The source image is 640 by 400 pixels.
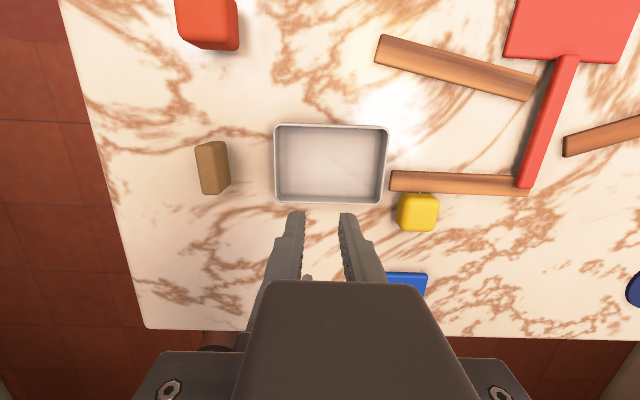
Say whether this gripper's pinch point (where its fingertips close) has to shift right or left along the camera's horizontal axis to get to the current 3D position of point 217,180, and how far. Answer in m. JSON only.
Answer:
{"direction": "left", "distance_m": 0.123}

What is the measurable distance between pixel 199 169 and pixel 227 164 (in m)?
0.044

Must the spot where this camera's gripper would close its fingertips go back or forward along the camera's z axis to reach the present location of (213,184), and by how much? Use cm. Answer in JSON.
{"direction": "forward", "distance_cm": 12.1}

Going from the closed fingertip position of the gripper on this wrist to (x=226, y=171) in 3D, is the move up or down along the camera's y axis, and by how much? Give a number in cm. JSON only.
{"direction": "up", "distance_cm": 5.3}

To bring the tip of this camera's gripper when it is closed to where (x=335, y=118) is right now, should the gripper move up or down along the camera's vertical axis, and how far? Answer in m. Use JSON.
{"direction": "up", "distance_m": 0.120}

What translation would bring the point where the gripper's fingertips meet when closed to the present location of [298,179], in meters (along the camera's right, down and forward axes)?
(-0.031, -0.044, 0.169)

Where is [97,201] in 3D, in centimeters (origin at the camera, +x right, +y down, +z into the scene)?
(-116.4, 0.8, 127.6)

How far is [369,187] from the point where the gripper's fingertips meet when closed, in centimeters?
19.0

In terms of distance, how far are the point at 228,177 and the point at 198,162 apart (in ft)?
0.164

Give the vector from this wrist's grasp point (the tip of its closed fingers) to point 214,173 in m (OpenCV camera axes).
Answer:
(-0.125, -0.047, 0.117)

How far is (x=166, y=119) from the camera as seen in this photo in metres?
0.310

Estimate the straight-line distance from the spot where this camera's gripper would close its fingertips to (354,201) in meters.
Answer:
0.165

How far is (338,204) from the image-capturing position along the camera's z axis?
35.4 cm

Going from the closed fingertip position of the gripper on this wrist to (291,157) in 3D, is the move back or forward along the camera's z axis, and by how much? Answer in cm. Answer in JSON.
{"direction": "forward", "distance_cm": 15.8}

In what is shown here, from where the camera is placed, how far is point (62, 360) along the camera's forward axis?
167.5 centimetres

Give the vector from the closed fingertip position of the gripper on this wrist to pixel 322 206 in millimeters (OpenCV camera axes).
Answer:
(2, -6, 186)

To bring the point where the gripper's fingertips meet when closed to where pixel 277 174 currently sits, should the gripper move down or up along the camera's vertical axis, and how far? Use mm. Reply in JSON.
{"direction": "up", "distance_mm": 49}

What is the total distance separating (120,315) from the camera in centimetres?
154.4

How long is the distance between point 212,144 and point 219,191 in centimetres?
5.6

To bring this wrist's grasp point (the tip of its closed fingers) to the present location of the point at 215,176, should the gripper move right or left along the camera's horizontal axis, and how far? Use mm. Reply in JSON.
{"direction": "left", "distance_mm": 124}
